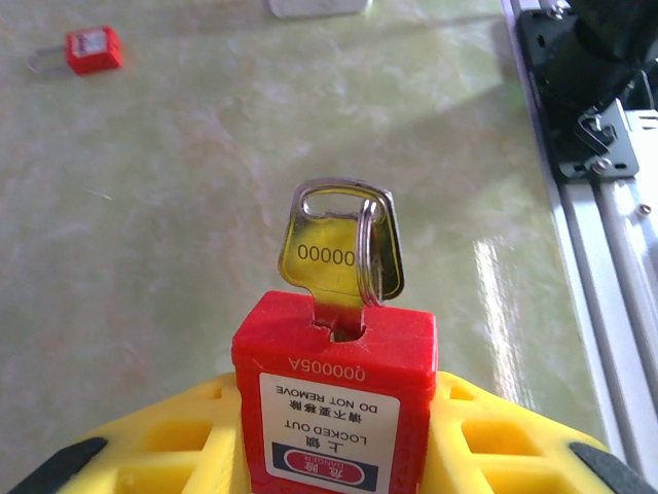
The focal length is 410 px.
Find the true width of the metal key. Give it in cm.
~2 cm.
